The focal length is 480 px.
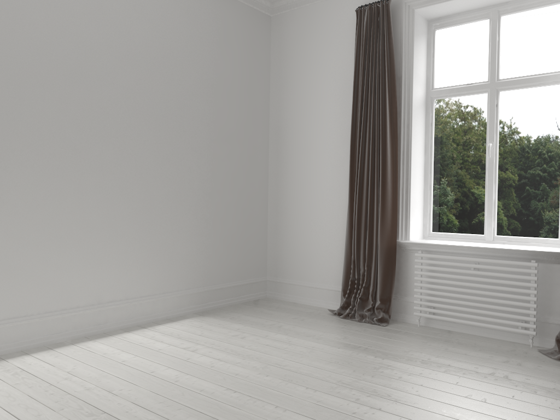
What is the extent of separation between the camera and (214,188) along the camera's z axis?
442cm

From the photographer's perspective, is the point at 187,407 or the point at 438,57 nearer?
the point at 187,407

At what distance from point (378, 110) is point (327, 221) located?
1122mm

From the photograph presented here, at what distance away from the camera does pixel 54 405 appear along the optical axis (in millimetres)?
2297

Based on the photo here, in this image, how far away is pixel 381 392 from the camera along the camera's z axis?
2520 mm

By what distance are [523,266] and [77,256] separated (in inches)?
125

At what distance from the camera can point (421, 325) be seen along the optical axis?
3941 millimetres

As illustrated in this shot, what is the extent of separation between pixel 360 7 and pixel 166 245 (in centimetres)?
264

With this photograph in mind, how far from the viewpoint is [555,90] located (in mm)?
3680

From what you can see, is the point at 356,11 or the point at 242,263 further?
the point at 242,263

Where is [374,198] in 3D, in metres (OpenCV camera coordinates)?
(0.80, -0.10, 4.11)

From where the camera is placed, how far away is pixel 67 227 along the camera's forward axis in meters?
3.35

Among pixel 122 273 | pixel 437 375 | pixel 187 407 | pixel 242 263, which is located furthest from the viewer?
pixel 242 263

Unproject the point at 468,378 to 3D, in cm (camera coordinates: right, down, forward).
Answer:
(107, 96, 275)

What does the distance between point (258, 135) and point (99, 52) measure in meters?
1.80

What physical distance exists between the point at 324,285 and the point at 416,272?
98 cm

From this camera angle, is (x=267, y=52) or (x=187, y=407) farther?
(x=267, y=52)

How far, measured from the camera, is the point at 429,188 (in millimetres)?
4272

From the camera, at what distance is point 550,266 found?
3.39 metres

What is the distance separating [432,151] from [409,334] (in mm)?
1614

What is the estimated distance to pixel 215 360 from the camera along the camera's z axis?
117 inches

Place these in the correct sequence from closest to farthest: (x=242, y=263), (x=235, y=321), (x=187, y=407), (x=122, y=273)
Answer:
(x=187, y=407)
(x=122, y=273)
(x=235, y=321)
(x=242, y=263)

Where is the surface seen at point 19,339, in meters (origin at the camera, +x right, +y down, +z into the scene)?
(-1.67, 0.84, 3.12)
